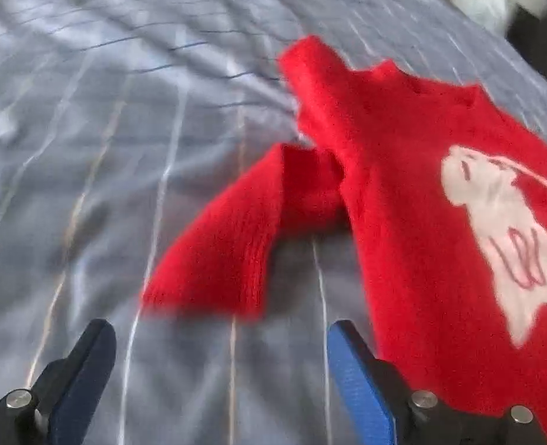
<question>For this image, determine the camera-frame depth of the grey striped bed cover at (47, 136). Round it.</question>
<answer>Approximately 23 cm</answer>
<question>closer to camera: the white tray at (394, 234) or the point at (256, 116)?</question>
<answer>There isn't a white tray in this view.</answer>
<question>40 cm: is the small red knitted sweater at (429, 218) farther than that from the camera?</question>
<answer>Nope</answer>
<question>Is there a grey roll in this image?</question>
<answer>Nope</answer>
